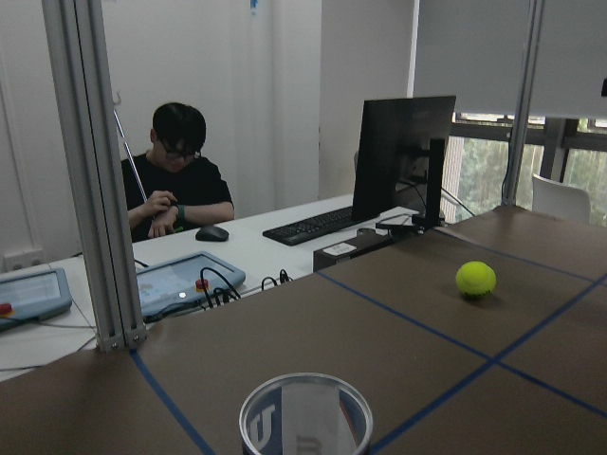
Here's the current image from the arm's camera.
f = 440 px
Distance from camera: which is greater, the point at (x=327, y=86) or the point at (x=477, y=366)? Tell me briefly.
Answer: Looks like the point at (x=327, y=86).
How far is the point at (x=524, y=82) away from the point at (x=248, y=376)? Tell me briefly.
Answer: It's about 1163 millimeters.
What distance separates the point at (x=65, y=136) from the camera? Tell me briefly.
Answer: Approximately 547 millimeters.
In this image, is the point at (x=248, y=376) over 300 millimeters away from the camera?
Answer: yes
